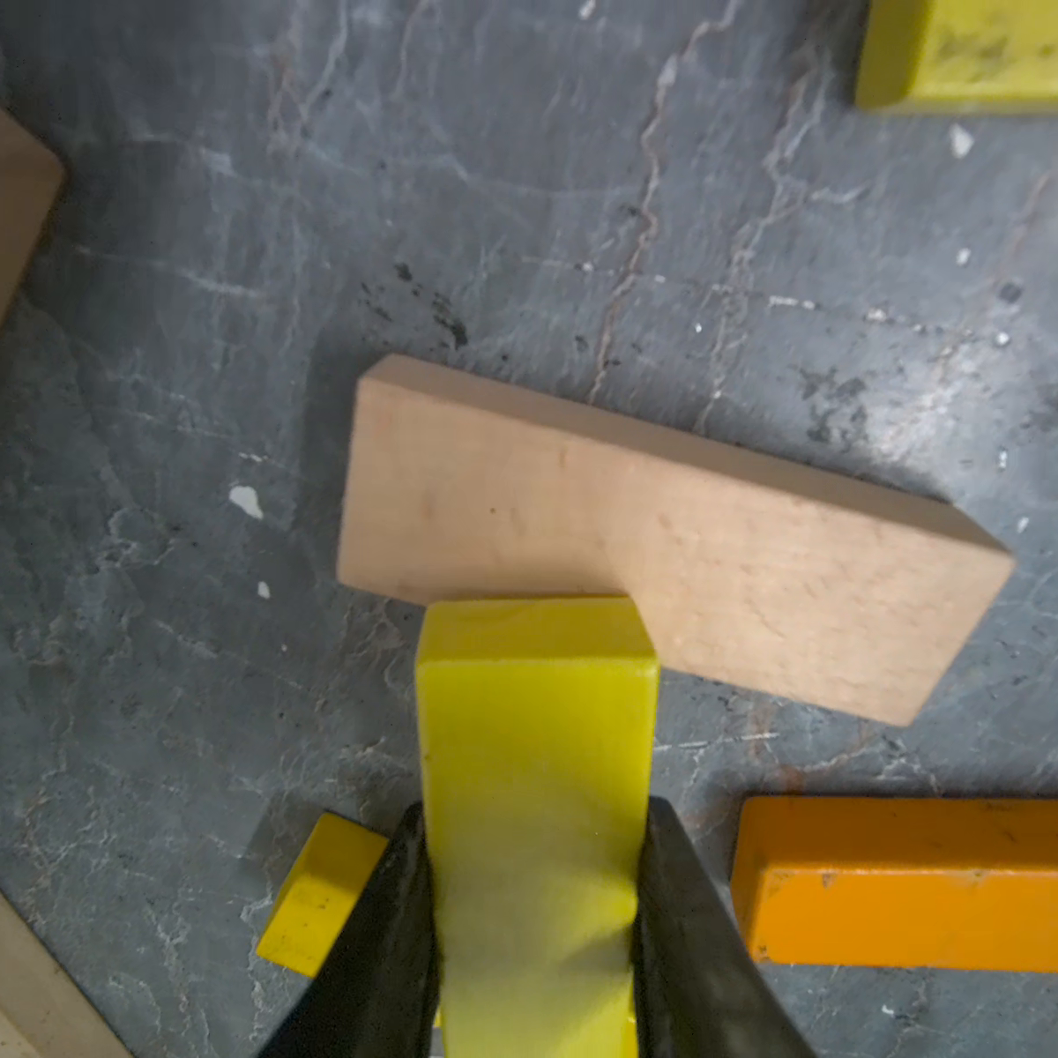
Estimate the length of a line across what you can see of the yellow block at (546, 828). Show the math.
Physical size ≈ 2.8 cm
Edge pixels: (426, 828), (644, 828)
Size in the image = 644 - 426 = 218 px
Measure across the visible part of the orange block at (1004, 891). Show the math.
Physical size ≈ 3.1 cm
Edge pixels: (1002, 970), (1008, 800)
Size in the image = sqrt((1008 - 1002)^2 + (970 - 800)^2) = 170 px
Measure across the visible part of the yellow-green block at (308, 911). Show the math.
Physical size ≈ 3.1 cm
Edge pixels: (280, 964), (356, 824)
Size in the image = sqrt((356 - 280)^2 + (964 - 824)^2) = 159 px
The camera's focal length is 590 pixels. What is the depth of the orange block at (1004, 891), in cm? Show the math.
Distance from the camera = focal length * physical size / size in the image = 590 * 3.1 / 170 = 10.8 cm
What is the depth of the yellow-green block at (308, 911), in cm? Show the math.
Distance from the camera = focal length * physical size / size in the image = 590 * 3.1 / 159 = 11.5 cm
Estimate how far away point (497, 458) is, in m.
0.07
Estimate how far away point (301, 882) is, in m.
0.12
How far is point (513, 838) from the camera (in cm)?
7.7
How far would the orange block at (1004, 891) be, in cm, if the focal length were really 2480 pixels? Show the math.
Distance from the camera = focal length * physical size / size in the image = 2480 * 3.1 / 170 = 45.2 cm
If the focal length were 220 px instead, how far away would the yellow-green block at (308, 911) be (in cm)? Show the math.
Distance from the camera = focal length * physical size / size in the image = 220 * 3.1 / 159 = 4.3 cm
